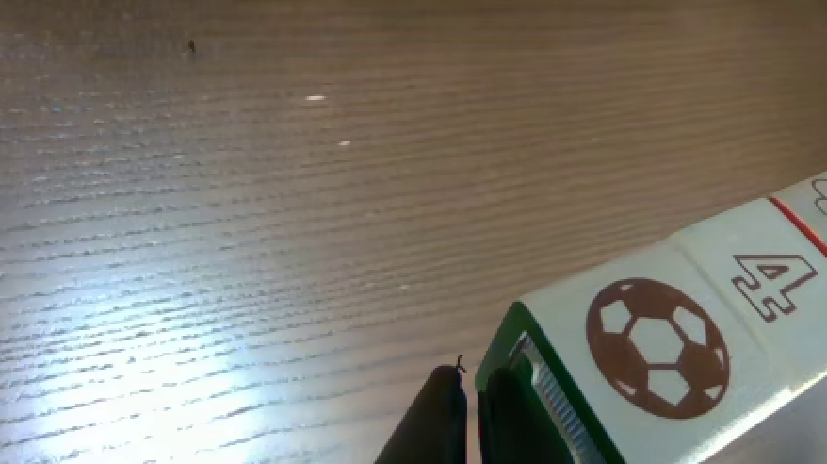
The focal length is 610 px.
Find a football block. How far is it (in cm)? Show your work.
Pixel: (682, 338)
Edge pixels: (698, 223), (807, 386)
Span in pixels = √((807 - 698)² + (386 - 223)²) = 196 px
True span ≈ 2.9 cm
Depth = focal length × true span / span in pixels = 610 × 2.9 / 196 = 9.0 cm
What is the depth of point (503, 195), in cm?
24.0
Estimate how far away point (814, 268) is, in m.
0.10
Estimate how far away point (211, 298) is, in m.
0.19
